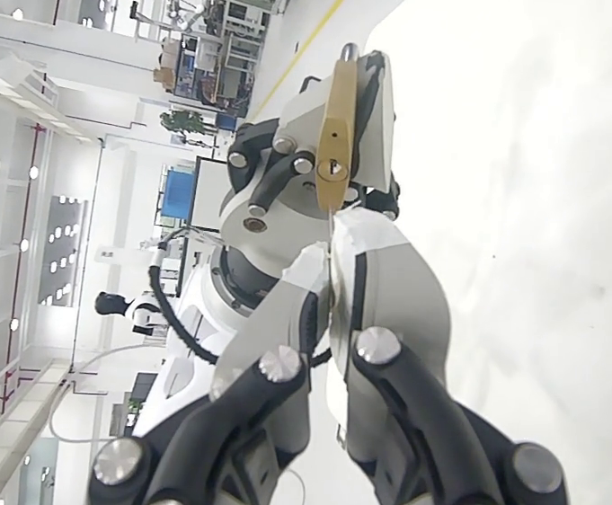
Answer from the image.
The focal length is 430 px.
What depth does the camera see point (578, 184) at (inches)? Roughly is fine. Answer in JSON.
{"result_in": 11}
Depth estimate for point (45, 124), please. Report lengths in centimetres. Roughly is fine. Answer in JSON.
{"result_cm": 602}
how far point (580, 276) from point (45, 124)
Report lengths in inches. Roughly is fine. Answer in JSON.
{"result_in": 284}
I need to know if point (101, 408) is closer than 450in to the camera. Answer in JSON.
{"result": true}
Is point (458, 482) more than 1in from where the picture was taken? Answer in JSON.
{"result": true}
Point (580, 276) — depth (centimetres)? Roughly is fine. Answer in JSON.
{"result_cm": 28}
